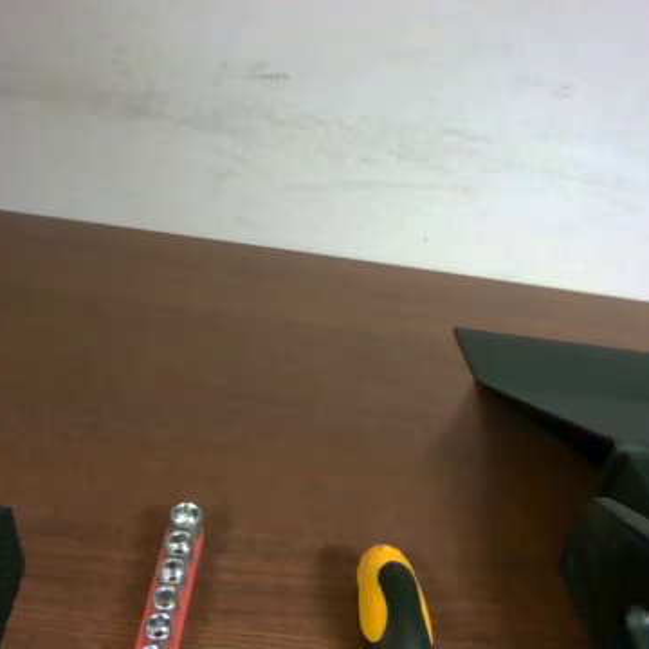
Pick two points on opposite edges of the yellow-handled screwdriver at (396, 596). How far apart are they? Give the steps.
Actual size ≈ 2.8 cm
Edges: (358, 599), (423, 595)
Apparent size = √((423 - 358)² + (599 - 595)²) = 65 px
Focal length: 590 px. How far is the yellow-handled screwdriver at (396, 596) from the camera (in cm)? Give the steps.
Depth = focal length · actual size / apparent size = 590 · 2.8 / 65 = 25.4 cm
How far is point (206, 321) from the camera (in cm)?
47.8
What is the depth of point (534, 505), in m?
0.35
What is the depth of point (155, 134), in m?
0.57
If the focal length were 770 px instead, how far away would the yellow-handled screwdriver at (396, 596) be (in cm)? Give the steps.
Depth = focal length · actual size / apparent size = 770 · 2.8 / 65 = 33.2 cm
